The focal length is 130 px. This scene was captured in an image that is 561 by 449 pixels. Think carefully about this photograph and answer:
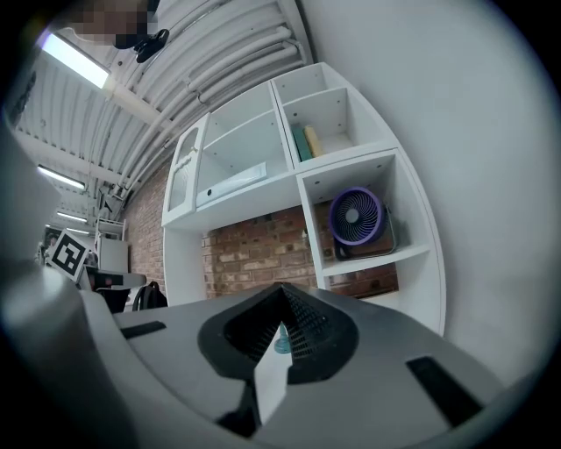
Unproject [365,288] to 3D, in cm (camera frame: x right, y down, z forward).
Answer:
(37.8, 30.4, 49.3)

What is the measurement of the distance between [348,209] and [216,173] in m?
0.641

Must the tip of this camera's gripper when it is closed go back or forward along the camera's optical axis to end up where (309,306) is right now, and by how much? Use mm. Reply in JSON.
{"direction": "back", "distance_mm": 36}

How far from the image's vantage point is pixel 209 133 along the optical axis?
62.2 cm

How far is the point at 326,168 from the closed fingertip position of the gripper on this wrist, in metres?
0.312

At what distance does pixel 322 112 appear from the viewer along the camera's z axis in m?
0.464

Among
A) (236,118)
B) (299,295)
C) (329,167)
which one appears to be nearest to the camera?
(299,295)

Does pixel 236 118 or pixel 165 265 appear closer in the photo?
pixel 165 265

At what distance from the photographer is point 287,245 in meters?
0.656

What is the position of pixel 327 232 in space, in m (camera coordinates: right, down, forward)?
(0.218, 0.062, 0.601)

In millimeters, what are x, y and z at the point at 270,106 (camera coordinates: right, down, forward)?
(-62, -682, 659)

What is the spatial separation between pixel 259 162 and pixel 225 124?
0.379 metres

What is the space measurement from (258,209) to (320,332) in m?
0.531

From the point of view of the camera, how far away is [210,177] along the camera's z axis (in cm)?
59.7

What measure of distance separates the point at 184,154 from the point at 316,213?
816mm

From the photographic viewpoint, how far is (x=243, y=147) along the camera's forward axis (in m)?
0.608

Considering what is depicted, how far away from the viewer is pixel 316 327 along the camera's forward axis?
6.4 centimetres

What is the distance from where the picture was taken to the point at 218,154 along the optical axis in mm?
618

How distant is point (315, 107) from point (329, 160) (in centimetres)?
32.4

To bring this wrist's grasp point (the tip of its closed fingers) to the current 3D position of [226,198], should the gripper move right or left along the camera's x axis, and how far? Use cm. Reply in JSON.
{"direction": "left", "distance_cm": 17.6}

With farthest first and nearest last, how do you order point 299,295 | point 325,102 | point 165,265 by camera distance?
1. point 165,265
2. point 325,102
3. point 299,295

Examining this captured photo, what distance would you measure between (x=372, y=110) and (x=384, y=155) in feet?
0.604

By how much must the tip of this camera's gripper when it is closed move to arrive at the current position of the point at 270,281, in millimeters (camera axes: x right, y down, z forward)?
(-47, 266, 546)

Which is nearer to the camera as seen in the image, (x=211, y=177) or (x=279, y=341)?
(x=279, y=341)

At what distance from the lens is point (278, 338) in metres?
0.385

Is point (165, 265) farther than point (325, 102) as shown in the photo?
Yes

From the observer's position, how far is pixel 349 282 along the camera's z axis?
524 millimetres
